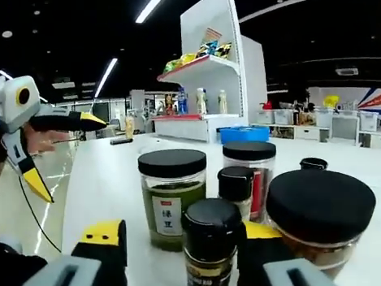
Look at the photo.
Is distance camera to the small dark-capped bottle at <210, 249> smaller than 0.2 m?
Yes
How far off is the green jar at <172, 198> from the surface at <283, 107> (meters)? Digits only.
2.77
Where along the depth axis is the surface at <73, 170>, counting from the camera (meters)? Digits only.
0.53
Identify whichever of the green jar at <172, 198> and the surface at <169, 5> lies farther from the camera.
surface at <169, 5>
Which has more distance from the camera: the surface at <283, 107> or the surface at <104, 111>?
surface at <104, 111>
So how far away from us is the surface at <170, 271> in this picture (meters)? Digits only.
0.16
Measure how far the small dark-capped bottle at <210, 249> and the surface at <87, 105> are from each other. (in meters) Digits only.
6.98
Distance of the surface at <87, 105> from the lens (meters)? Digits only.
5.63
